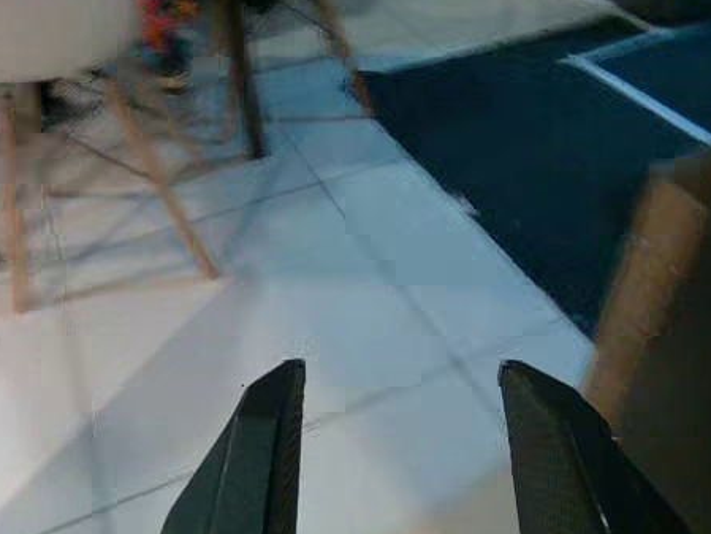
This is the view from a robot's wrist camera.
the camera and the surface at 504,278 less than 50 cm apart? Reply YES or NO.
NO
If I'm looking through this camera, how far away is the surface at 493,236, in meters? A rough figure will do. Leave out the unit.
1.22
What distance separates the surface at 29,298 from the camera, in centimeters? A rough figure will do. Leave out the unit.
114
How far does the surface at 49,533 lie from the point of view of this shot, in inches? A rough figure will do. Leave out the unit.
33
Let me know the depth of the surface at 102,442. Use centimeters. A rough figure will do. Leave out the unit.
92
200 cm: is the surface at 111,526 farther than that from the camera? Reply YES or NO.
NO
